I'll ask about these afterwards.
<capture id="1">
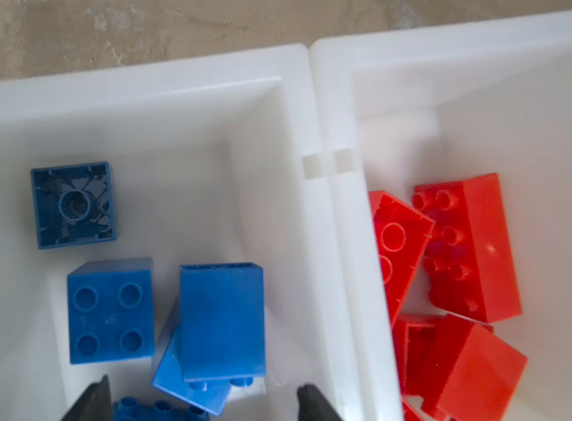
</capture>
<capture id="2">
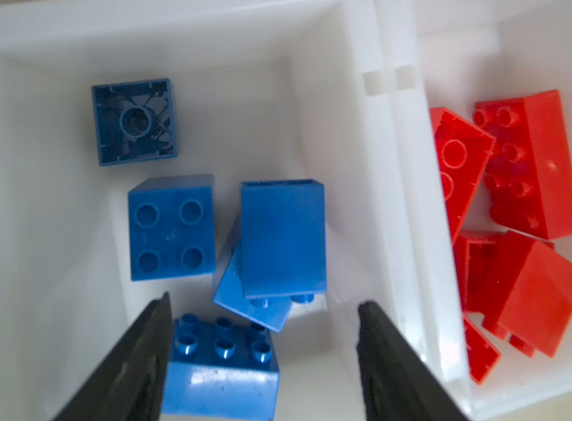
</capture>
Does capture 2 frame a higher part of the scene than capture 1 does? No.
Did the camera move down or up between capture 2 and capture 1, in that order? Up.
